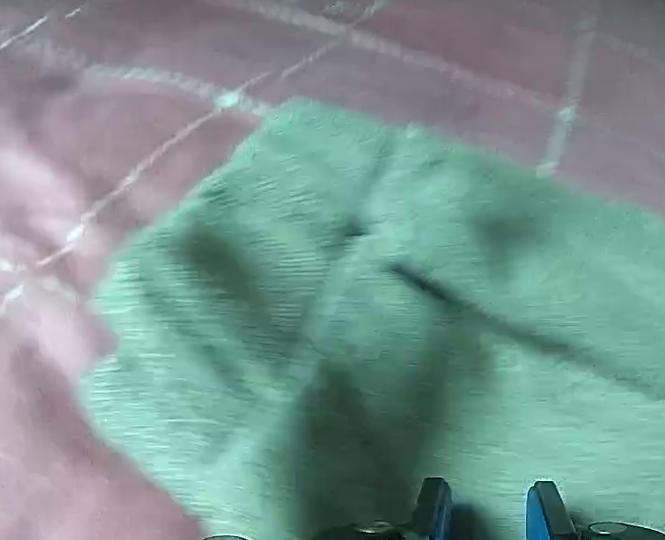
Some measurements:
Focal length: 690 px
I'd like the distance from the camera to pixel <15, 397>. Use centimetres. 17.9 centimetres.
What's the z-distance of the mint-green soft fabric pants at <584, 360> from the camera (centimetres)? 19.9 centimetres.
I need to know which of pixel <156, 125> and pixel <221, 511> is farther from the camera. Pixel <156, 125>.
